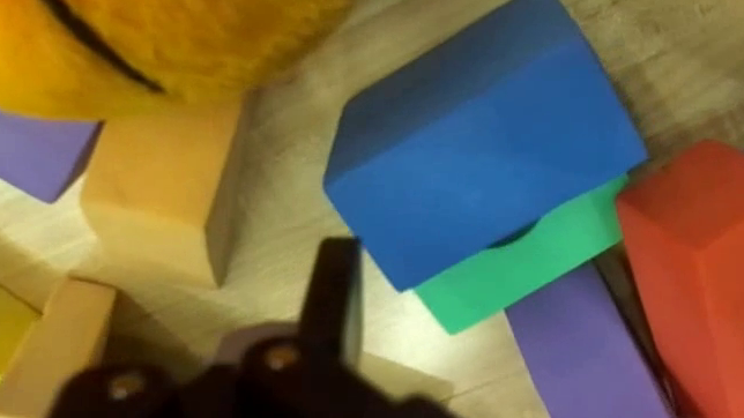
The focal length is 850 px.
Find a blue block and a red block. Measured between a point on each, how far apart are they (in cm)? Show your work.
Blue block: at (489, 132), depth ≈ 20.2 cm
Red block: at (714, 228), depth ≈ 22.0 cm
Difference across the image ≈ 6.4 cm
Depth difference = 22.0 - 20.2 = 1.8 cm
Distance = √(difference across the image² + depth difference²) = √(6.4² + 1.8²) = 6.6 cm
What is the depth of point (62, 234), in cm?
29.7
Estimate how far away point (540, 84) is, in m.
0.198
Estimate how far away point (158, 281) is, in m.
0.303
